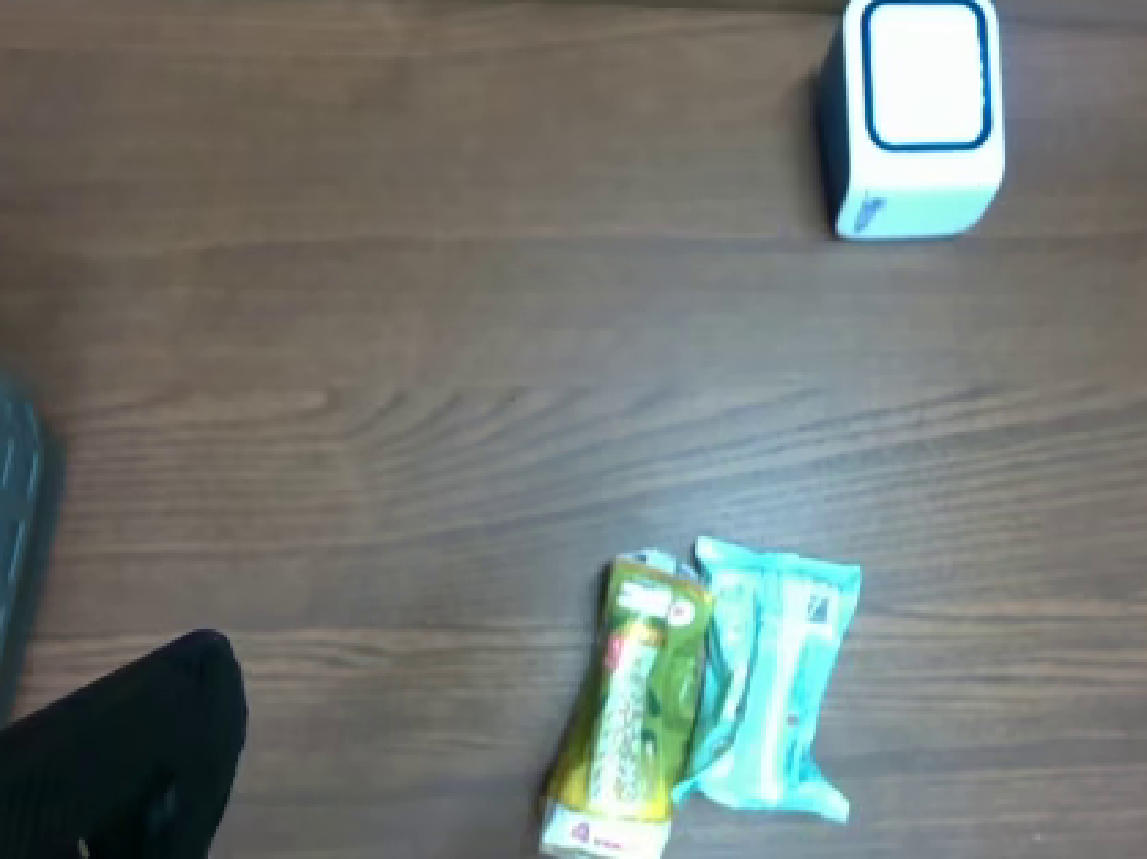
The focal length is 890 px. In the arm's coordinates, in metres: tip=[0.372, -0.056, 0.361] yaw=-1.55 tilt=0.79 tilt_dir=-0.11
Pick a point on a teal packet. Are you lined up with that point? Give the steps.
Teal packet: at (784, 595)
Spot straight below the gripper: (592, 672)
Offset right in the image ~ 0.094 m
Offset up in the image ~ 0.038 m
Image right, in the arm's axes = (cos(yaw), sin(yaw)) = (cos(-1.55), sin(-1.55)) = (0.021, -1.000)
Image up, in the arm's axes = (-sin(yaw), cos(yaw)) = (1.000, 0.021)
Move = offset right * image right + offset up * image up = 0.094 * (0.021, -1.000) + 0.038 * (1.000, 0.021) = (0.040, -0.093) m
Goal = tip + move = (0.372, -0.056) + (0.040, -0.093) = (0.412, -0.149) m
Length of the move = sqrt(0.040**2 + (-0.093)**2) = 0.101 m
Lined up (within 0.02 m)? 0.101 >= 0.02, so no
